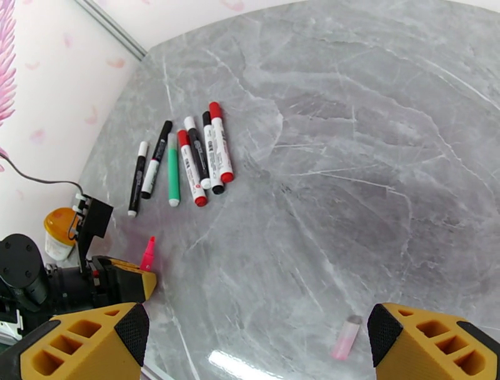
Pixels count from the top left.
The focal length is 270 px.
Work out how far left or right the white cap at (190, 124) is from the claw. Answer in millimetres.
109 left
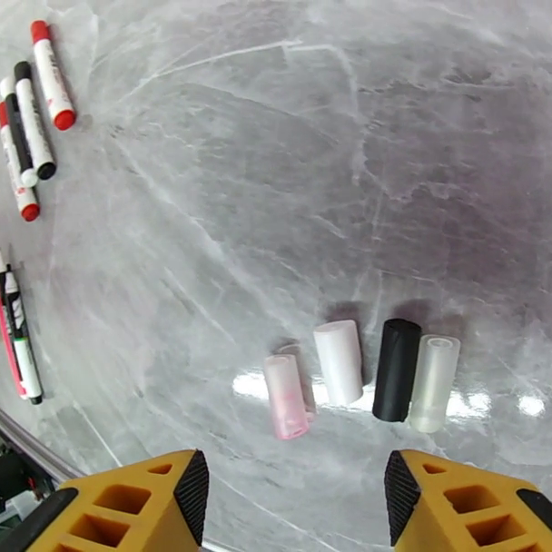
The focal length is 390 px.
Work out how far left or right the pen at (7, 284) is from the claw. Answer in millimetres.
260 left
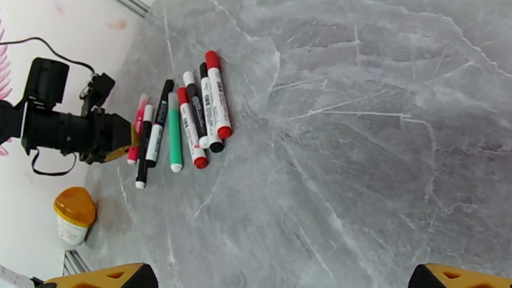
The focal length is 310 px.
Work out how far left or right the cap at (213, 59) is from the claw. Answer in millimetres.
96 left
